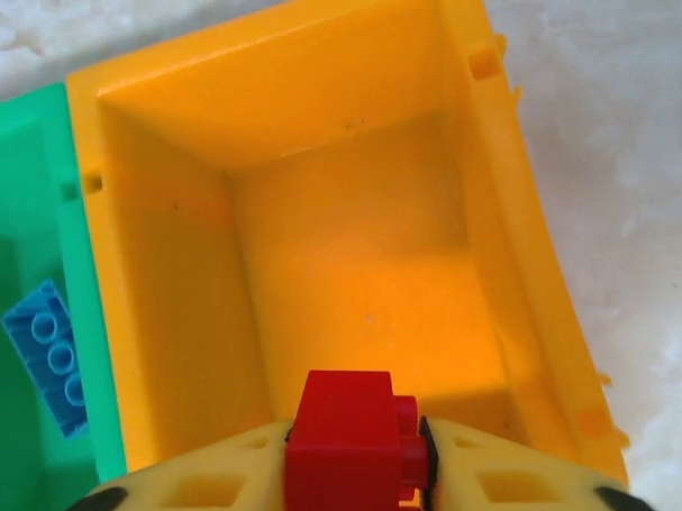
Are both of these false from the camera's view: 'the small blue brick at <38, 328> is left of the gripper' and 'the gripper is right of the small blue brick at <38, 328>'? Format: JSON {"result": "no"}
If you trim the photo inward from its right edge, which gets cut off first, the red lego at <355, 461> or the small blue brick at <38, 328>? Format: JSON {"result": "the red lego"}
